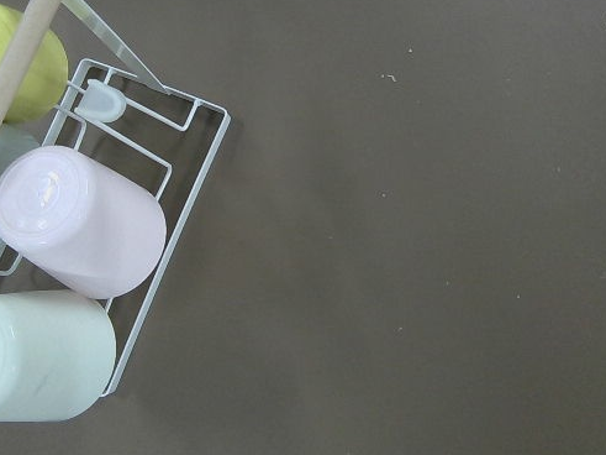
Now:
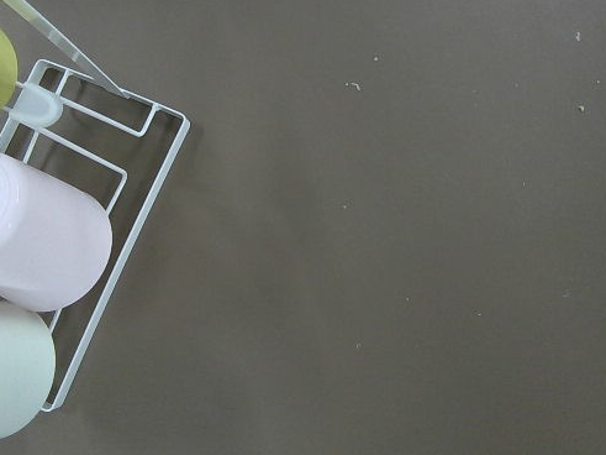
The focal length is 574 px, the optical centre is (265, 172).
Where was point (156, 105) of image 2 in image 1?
[197, 101]
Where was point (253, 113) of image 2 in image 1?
[292, 106]
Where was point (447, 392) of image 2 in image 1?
[488, 372]
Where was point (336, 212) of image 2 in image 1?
[375, 200]
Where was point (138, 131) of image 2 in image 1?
[182, 126]
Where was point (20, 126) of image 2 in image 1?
[67, 123]
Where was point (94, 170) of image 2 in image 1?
[141, 163]
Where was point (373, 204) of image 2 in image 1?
[411, 192]
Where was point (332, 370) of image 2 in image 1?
[376, 353]
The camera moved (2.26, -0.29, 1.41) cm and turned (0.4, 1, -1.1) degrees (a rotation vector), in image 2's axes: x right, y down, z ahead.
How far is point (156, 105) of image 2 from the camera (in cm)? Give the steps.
Same point in image 1: (197, 101)
Lens distortion: small
Corrected for the turn = (197, 101) rotated by (-0.4, -1, 1.1) degrees = (188, 104)
Disparity in x = 188 − 156 = 32 px
Pixels from centre = 188 − 265 = -77 px
Depth = (focal length × move right − pixels from centre × move ahead) ÷ disparity = (574 × 2.26 − (-77) × 1.41) ÷ 32 = (1297.24 − (-108.57)) ÷ 32 = 1405.81 ÷ 32 = 43.9 cm
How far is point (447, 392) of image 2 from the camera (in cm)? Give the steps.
Same point in image 1: (488, 372)
Lens distortion: small
Corrected for the turn = (488, 372) rotated by (-0.4, -1, 1.1) degrees = (473, 379)
Disparity in x = 473 − 447 = 26 px
Pixels from centre = 473 − 265 = 208 px
Depth = (focal length × move right − pixels from centre × move ahead) ÷ disparity = (574 × 2.26 − 208 × 1.41) ÷ 26 = (1297.24 − 293.28) ÷ 26 = 1003.96 ÷ 26 = 38.6 cm
